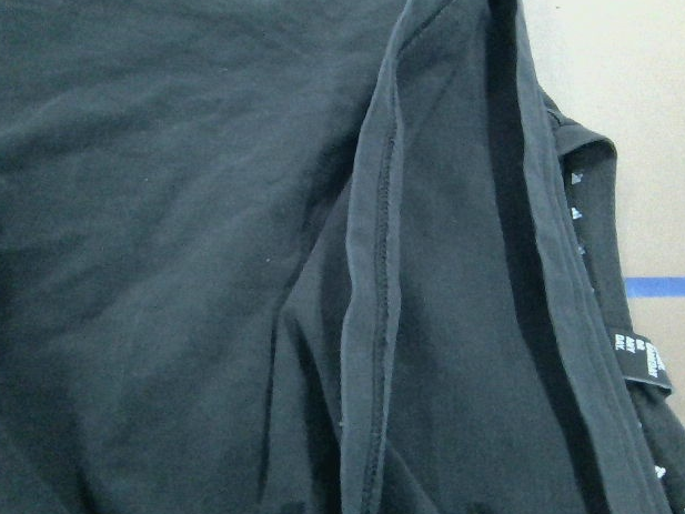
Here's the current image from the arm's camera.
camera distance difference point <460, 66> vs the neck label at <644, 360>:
5.7 cm
